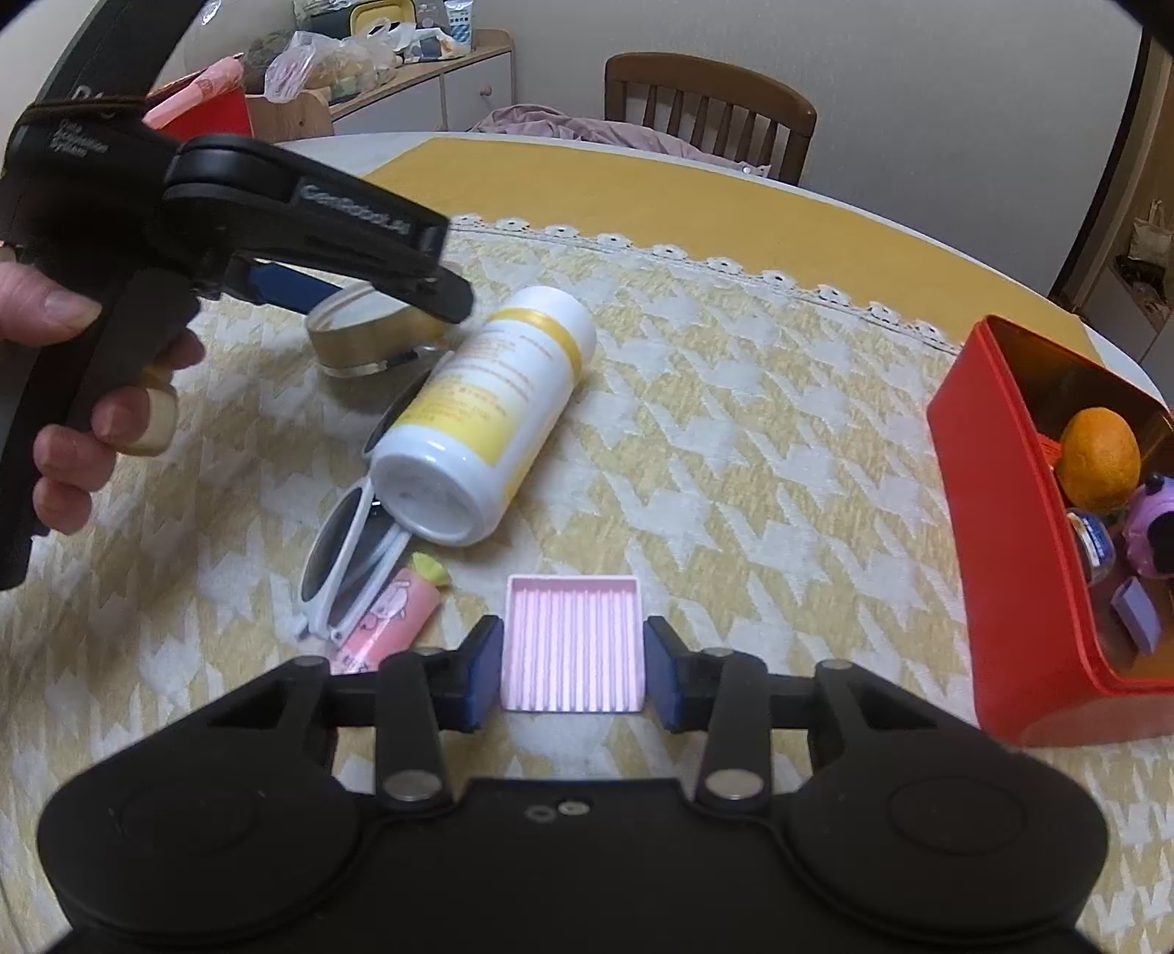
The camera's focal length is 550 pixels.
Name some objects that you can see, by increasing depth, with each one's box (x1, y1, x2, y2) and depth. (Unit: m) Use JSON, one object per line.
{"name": "white bottle", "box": [371, 287, 596, 546], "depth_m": 0.150}
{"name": "pink tube", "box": [332, 567, 441, 674], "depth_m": 0.161}
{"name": "white sunglasses", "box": [298, 349, 451, 644], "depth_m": 0.167}
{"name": "tape roll", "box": [305, 283, 450, 377], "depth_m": 0.196}
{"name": "red box", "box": [159, 87, 252, 142], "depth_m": 0.405}
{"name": "brown wooden chair", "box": [247, 90, 334, 143], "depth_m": 0.490}
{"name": "white cabinet", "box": [334, 76, 445, 135], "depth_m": 0.652}
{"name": "brown wooden chair", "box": [605, 52, 817, 184], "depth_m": 0.702}
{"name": "white cabinet", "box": [442, 54, 513, 132], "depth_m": 0.773}

